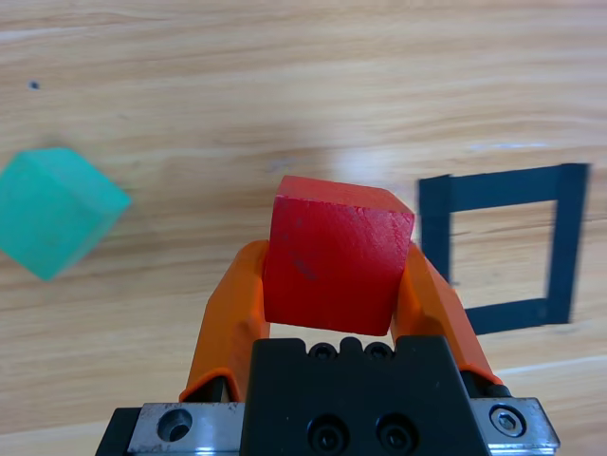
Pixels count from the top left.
At what distance from the camera does the red cube at 337,257 appear in millimeters?
Answer: 107 mm
camera to the teal cube at 52,212 distance pls
Use millimeters.
Answer: 154 mm
Depth to the rectangle at 503,249, please. Use millimeters.
Answer: 221 mm
What's the depth of the point at 487,285 in this frame in millimeters?
Answer: 226 mm
